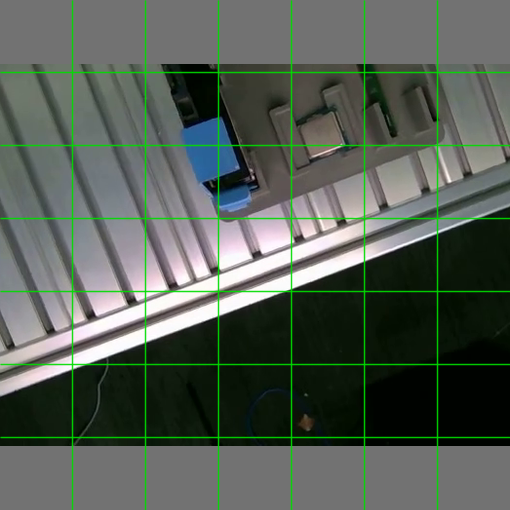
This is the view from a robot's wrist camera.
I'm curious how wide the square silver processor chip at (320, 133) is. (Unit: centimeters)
Roughly 3.1 centimeters.
